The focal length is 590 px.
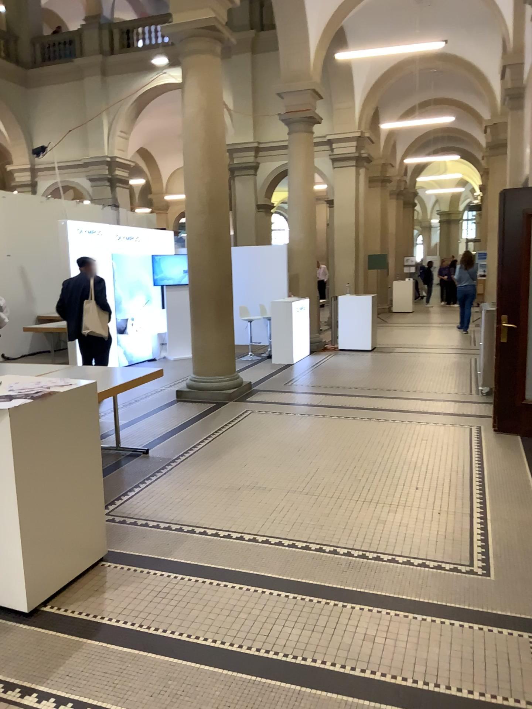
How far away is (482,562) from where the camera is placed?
3109mm

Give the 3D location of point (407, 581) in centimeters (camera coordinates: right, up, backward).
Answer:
(70, -114, -294)

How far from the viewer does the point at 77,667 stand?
237 cm

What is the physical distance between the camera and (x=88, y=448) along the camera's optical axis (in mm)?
3078

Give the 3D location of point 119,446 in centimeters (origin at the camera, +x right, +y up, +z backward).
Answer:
(-124, -79, -496)

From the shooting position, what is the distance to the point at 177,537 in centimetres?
347

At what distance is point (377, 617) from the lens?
2.64 metres

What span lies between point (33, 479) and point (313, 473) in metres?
2.28

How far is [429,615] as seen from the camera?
265cm

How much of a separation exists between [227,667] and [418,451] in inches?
112

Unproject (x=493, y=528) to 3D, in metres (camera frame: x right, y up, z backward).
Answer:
(1.33, -1.04, -3.47)

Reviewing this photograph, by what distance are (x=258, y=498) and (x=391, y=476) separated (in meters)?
1.02

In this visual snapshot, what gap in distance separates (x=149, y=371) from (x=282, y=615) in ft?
8.59

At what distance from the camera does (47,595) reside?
2.85m

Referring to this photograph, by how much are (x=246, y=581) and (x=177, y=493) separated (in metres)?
1.29

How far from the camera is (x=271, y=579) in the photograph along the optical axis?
2.99m

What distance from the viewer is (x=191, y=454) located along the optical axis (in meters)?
4.94
